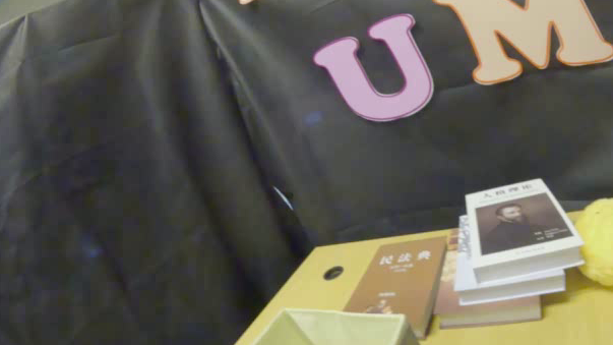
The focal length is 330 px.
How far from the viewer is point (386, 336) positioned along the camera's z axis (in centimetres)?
32.5

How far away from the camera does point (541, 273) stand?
1.176 ft

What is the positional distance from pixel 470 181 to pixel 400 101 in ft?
1.051

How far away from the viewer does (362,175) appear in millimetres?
1034

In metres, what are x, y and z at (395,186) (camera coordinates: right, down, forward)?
(0.268, 0.046, 0.984)

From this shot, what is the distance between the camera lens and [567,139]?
623mm

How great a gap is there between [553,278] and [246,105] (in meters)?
1.038

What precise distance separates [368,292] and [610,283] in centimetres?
44.5

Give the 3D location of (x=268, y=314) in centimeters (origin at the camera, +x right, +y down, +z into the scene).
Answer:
(-10.9, 39.4, 75.9)

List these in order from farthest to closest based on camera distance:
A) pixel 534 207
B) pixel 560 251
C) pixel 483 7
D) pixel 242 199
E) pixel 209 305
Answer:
1. pixel 242 199
2. pixel 209 305
3. pixel 483 7
4. pixel 534 207
5. pixel 560 251

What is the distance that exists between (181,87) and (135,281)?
674 millimetres

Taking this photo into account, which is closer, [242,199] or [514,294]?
[514,294]

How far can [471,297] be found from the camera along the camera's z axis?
0.416m

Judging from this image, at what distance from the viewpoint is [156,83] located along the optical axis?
0.947 meters

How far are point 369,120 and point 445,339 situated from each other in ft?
2.332

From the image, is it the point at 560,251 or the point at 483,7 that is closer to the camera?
the point at 560,251

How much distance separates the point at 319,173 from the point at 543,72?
2.499 feet

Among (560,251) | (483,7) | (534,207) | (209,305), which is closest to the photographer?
(560,251)

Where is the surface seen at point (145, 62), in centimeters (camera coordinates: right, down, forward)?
(-53.2, -42.9, 93.0)

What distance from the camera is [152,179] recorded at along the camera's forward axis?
88.5 cm

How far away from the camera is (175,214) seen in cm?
90.5

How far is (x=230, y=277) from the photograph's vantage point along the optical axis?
3.124ft
